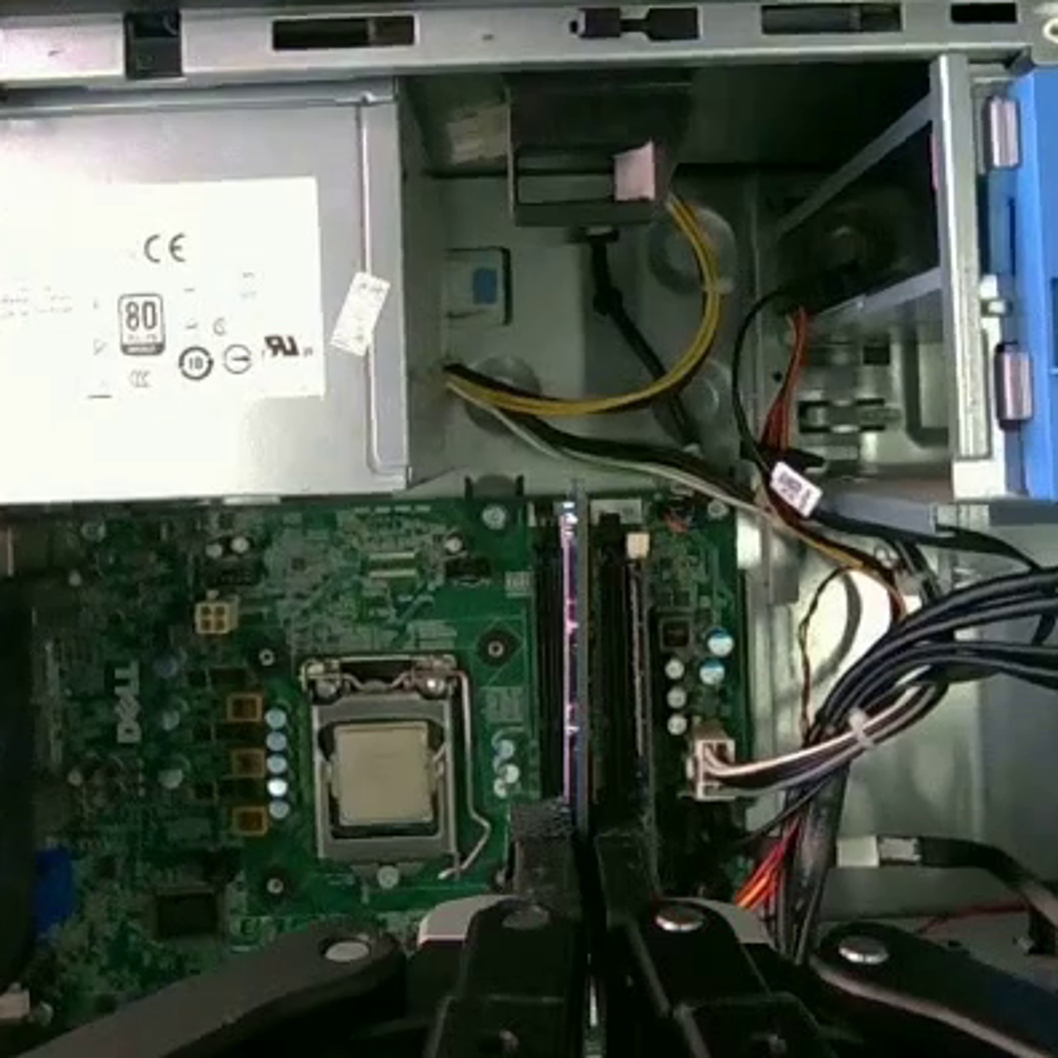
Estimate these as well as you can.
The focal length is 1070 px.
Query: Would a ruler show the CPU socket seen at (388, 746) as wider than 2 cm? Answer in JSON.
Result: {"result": true}
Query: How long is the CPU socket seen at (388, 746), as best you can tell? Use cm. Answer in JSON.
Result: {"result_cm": 6.5}
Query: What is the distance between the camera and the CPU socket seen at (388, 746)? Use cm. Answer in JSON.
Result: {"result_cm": 33.9}
